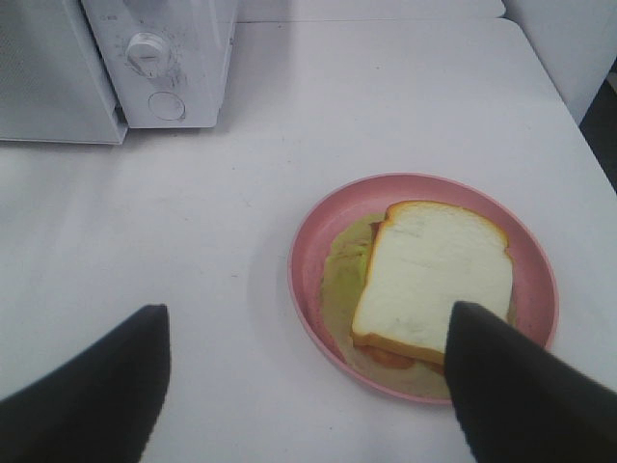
Q1. How much further from the camera does the spot at 200,129 appear to be than the sandwich near 434,276 (m)? No need to be exact. Just the number.
A1. 0.18

Q2. How much further from the camera does the round pink plate near 423,178 appear to be than the spot at 267,342 (m)? No need to be exact. Just the number.
A2. 0.07

Q3. How much further from the camera does the spot at 103,111 appear to be than the spot at 346,409 (m)? No need to be exact. Just the number.
A3. 0.15

Q4. Checking: how far is the spot at 496,164 from my camera right now (m)? No need to be exact. Just the number.
A4. 0.50

Q5. The spot at 551,155 — depth (m)? No need to be exact. Just the number.
A5. 0.51

Q6. What is the distance between the camera and the spot at 120,200 (m)? No need to be exact. Just the number.
A6. 0.47

